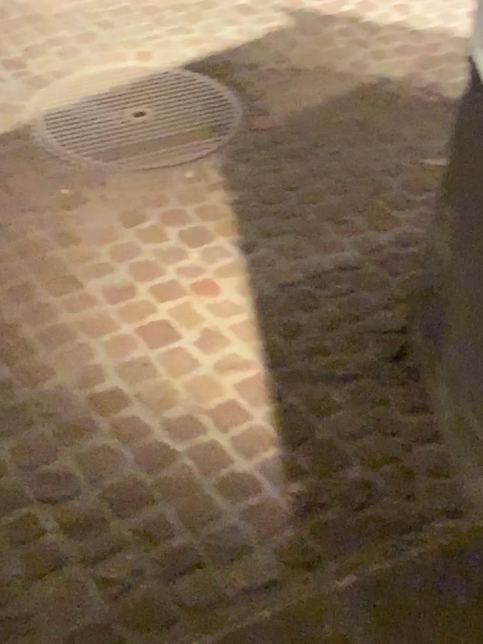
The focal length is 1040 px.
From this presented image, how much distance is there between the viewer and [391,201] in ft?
10.4

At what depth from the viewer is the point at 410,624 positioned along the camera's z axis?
6.05 feet

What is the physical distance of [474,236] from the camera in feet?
7.27

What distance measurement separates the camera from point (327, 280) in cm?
285

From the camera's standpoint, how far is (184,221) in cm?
306

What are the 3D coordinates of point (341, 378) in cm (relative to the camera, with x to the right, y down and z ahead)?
(25, 14, 254)

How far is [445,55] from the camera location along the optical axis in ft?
12.9

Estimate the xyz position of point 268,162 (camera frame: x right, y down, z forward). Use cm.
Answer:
(8, -50, 333)

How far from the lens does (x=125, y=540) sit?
7.02 feet

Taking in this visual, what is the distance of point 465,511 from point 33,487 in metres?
0.93

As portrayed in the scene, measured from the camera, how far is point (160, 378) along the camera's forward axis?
253cm

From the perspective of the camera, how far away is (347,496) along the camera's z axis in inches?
88.1

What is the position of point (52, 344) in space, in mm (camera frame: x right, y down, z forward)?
(-478, 57, 2620)
